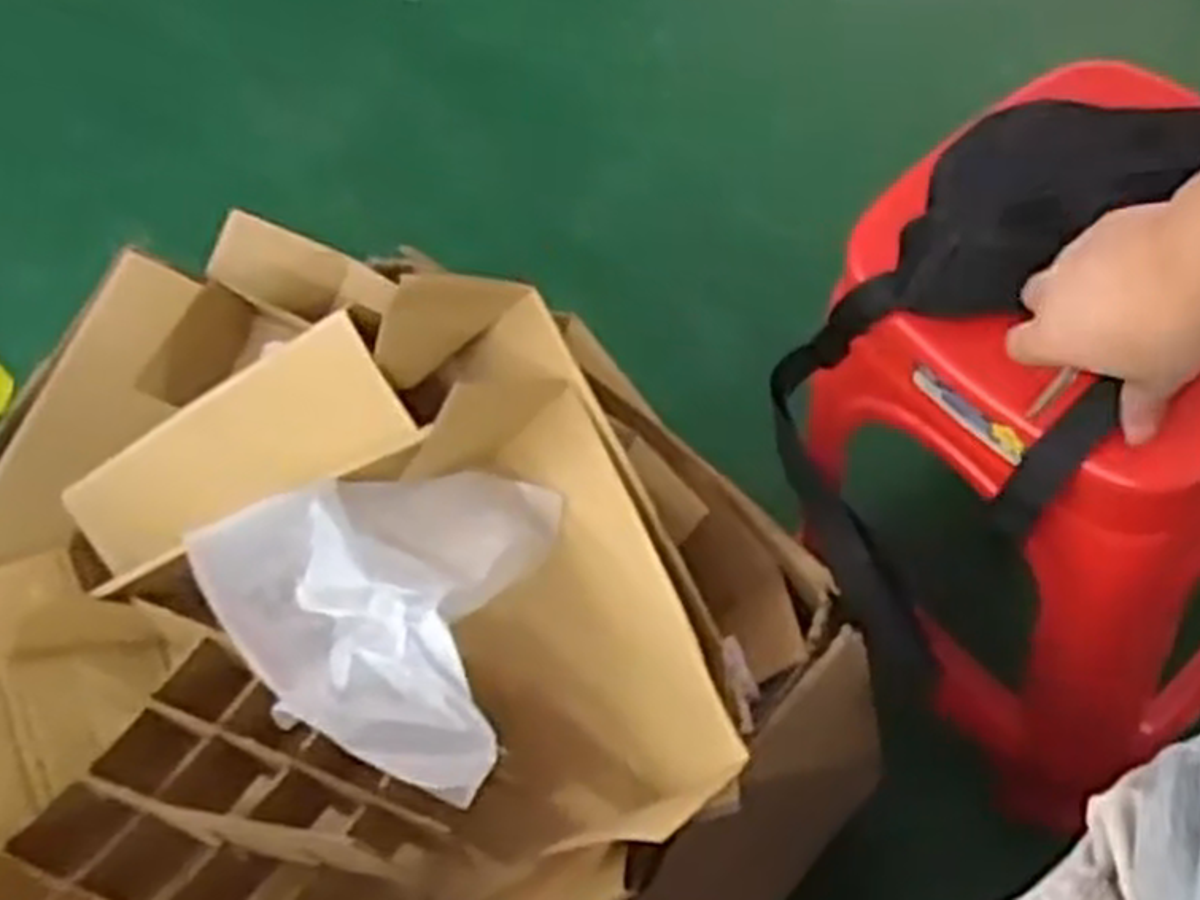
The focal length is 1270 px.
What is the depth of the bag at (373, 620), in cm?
58.3
